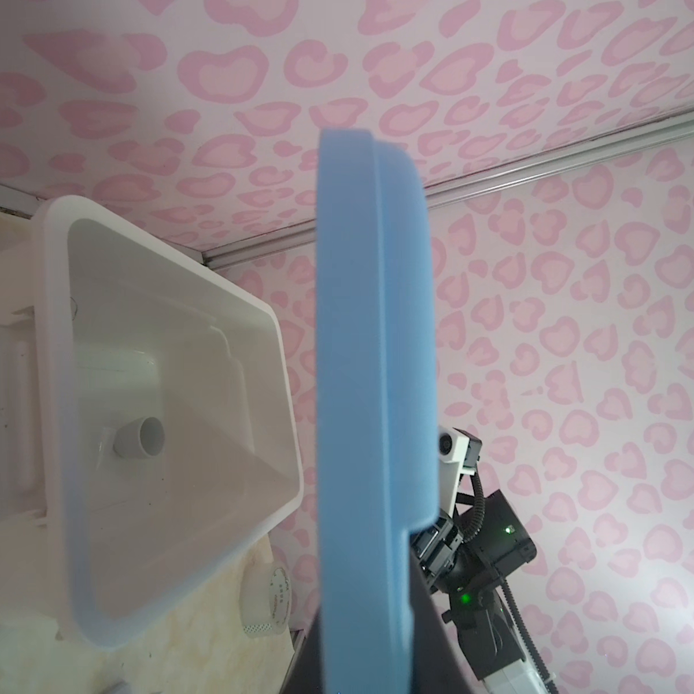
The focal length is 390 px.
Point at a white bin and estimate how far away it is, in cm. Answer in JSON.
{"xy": [107, 340], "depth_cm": 42.9}
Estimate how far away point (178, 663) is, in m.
0.457
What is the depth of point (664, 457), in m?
0.726
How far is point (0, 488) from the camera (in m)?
0.185
